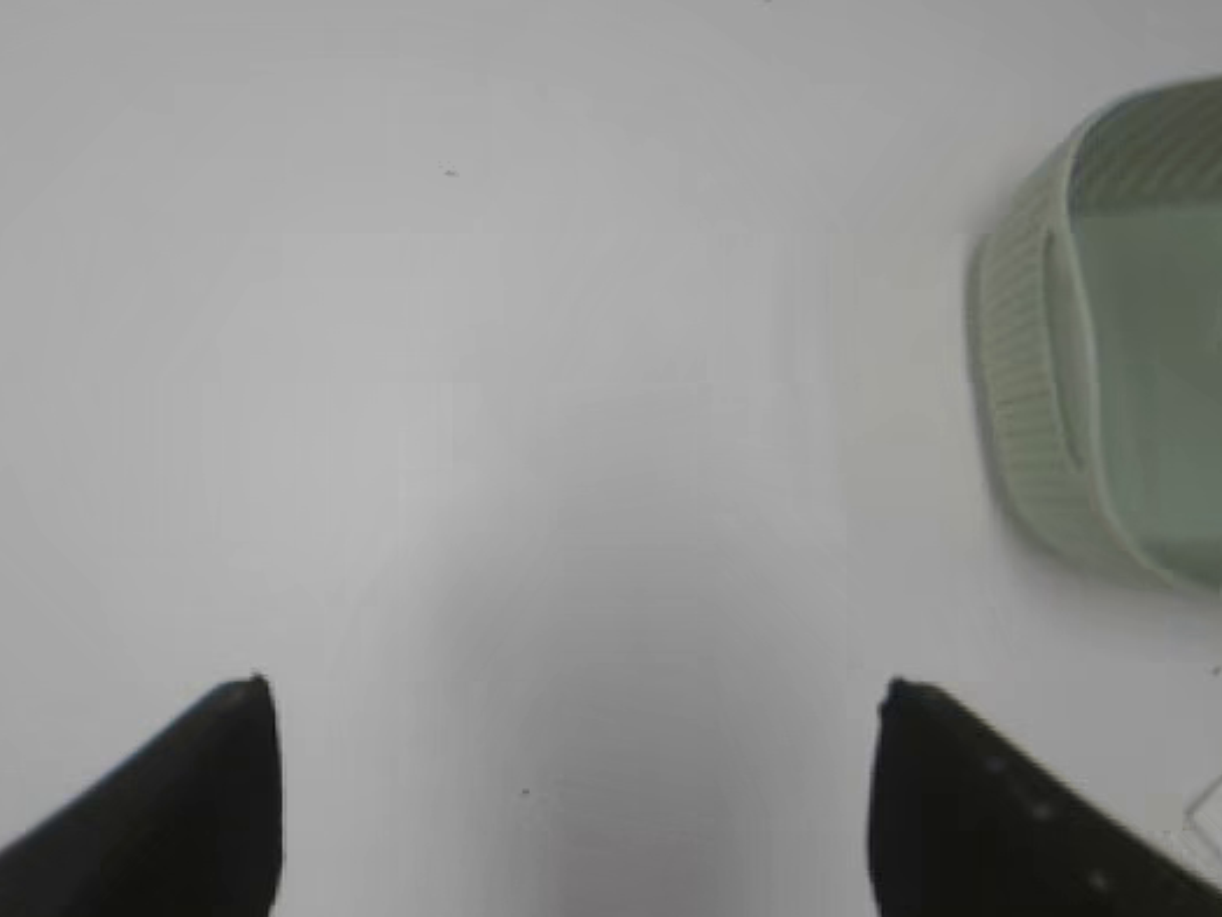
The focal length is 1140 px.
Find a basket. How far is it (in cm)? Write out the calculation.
Position in the image: (1050, 381)
Endpoints: (1128, 99), (1128, 582)
Size in the image = 582 - 99 = 483 px
Real size ~ 14.6 cm
Distance = focal length * real size / size in the image = 1140 * 14.6 / 483 = 34.5 cm
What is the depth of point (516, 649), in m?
0.386
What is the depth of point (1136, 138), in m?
0.368
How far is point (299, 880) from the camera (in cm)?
37.9
